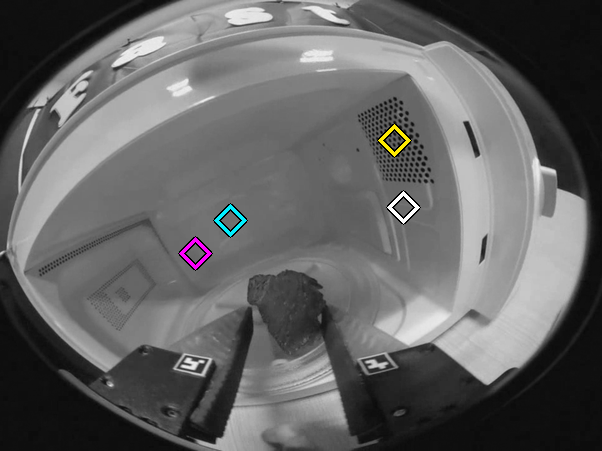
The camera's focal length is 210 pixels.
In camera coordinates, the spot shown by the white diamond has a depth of 13.5 centimeters.
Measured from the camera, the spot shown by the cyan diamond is 31.8 centimeters away.
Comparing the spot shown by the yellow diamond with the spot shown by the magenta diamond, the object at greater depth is the spot shown by the magenta diamond.
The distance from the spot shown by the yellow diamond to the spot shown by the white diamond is 5.6 centimeters.
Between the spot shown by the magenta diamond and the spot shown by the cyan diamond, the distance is 9.2 centimeters.
